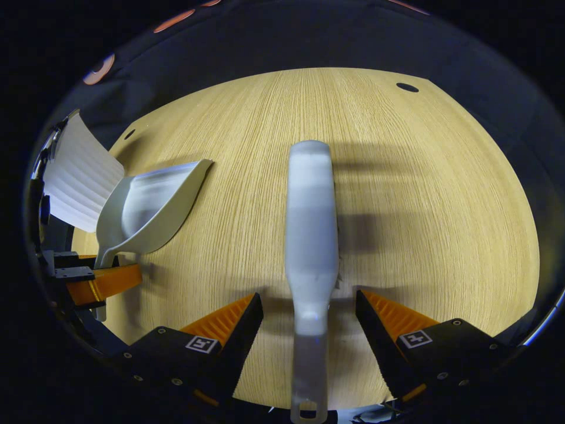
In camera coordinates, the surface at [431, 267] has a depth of 11.0 centimetres.
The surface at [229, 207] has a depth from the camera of 17.1 centimetres.
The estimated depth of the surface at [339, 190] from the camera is 15.6 centimetres.
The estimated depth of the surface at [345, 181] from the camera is 15.8 centimetres.
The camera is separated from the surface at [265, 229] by 15.4 centimetres.
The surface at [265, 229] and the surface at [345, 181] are 8.4 centimetres apart.
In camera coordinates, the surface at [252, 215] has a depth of 16.2 centimetres.
